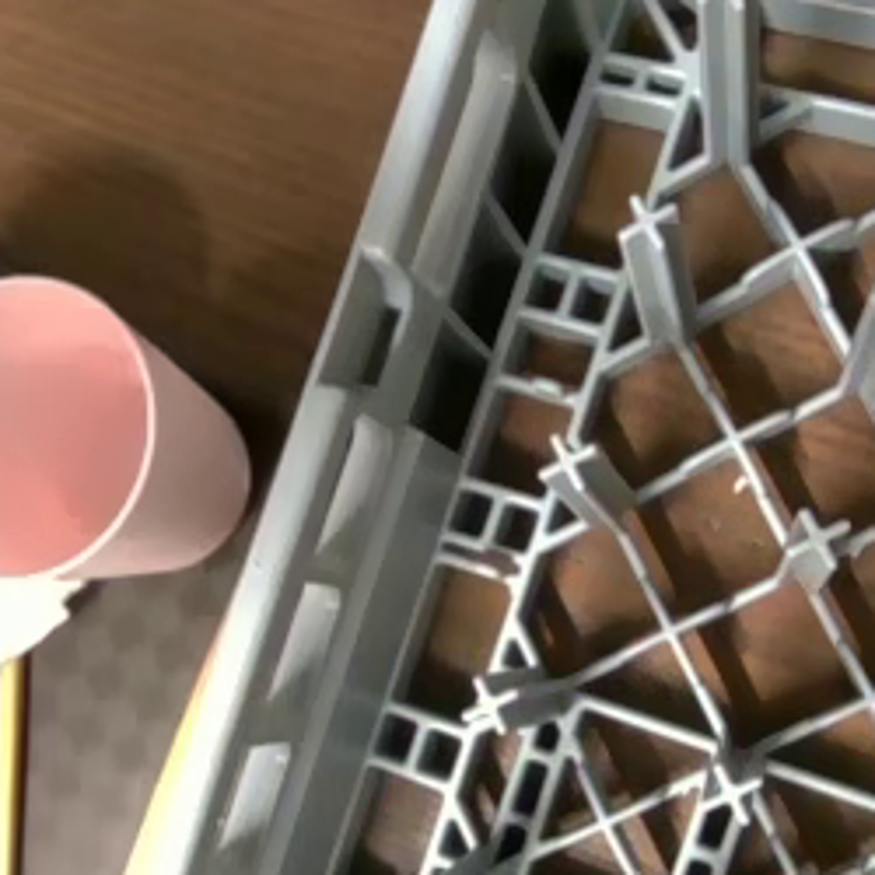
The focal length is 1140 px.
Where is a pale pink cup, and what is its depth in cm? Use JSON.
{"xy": [64, 456], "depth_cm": 32.0}
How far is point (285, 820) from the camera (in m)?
0.287
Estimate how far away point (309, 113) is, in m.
0.356
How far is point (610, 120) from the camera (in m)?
0.328
